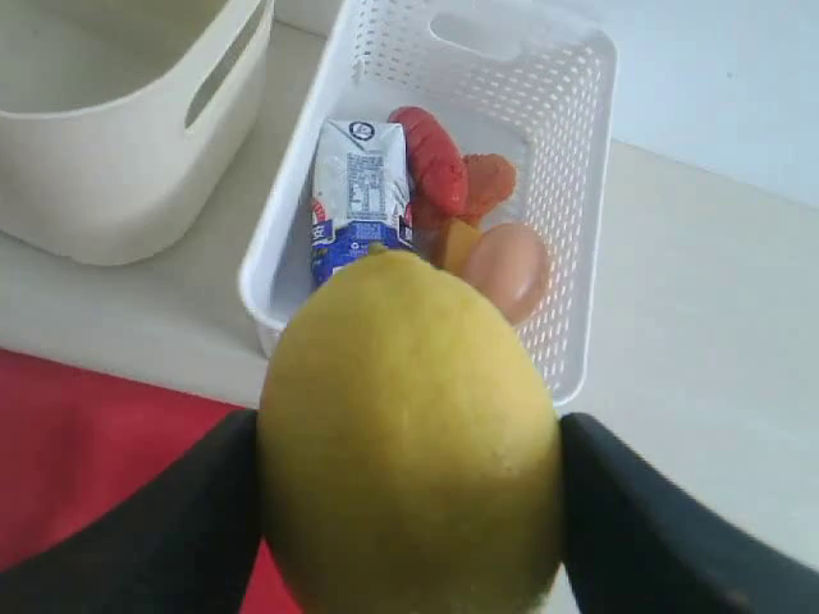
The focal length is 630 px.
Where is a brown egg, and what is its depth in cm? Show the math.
Location: (507, 262)
Edge pixels: (480, 238), (543, 296)
Span in the image = √((543 − 480)² + (296 − 238)²) = 86 px
Real span ≈ 4.1 cm
Distance = focal length × real span ÷ span in the image = 630 × 4.1 ÷ 86 = 30.0 cm
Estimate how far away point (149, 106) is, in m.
0.213
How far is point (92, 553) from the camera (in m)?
0.072
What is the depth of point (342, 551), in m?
0.092
